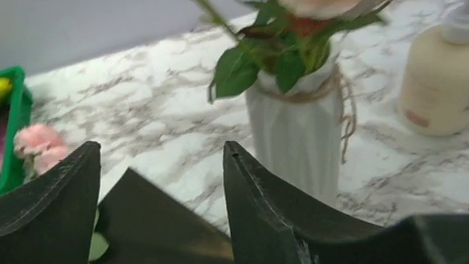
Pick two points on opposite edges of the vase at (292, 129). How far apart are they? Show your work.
Real span ~ 7.2 cm
Opposite edges: (253, 135), (341, 123)
Span in pixels = sqrt((341 - 253)**2 + (135 - 123)**2) = 89 px
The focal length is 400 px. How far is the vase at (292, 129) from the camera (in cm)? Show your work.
Distance from the camera = focal length * real span / span in pixels = 400 * 7.2 / 89 = 32.4 cm
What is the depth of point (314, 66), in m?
0.269
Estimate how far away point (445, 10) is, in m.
0.575
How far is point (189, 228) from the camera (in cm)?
47.3
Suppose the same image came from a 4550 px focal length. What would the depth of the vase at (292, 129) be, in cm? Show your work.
Distance from the camera = focal length * real span / span in pixels = 4550 * 7.2 / 89 = 368.1 cm
